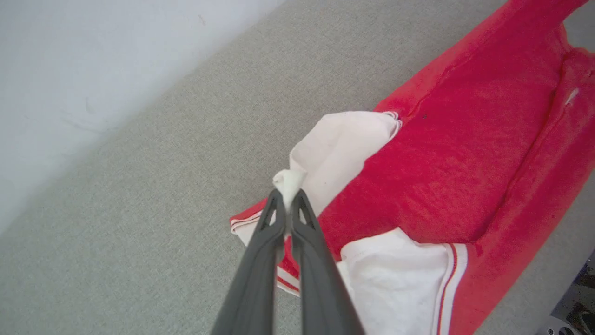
Prompt: Between point (443, 276) and point (371, 58), how much farther out is the latter?
(A) 9.3 centimetres
(B) 16.3 centimetres
Response: A

Prompt: Between point (429, 313) and point (504, 144), how much farther out is the latter?
(A) 4.0 centimetres
(B) 2.4 centimetres
(C) 1.5 centimetres
Response: A

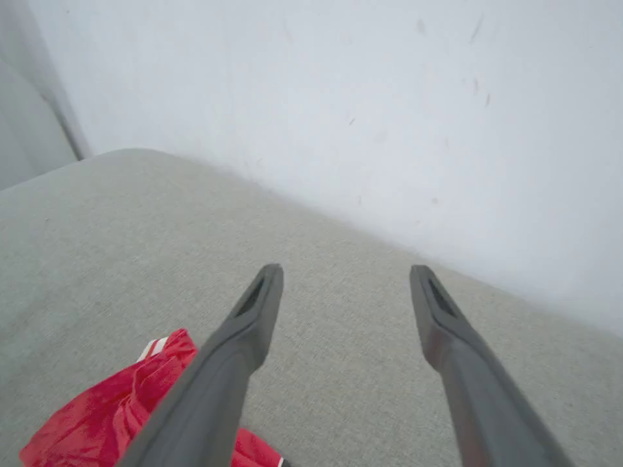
Prompt: Between point (554, 361) and point (331, 161), how much farther out is the latter?
(A) 24.1 centimetres
(B) 38.4 centimetres
Response: A

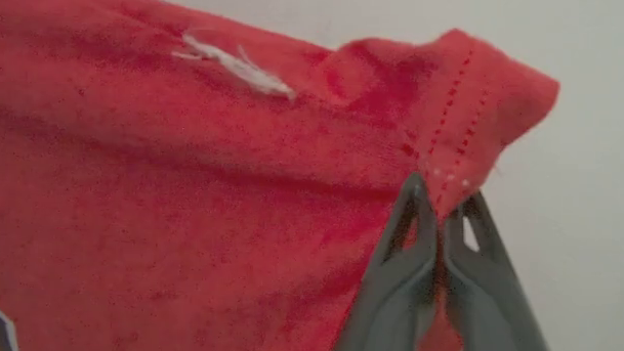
Prompt: Between point (623, 29) and point (556, 204), how much farther out is the latter?
(A) 4.6 centimetres
(B) 1.3 centimetres
(C) 2.4 centimetres
Response: A

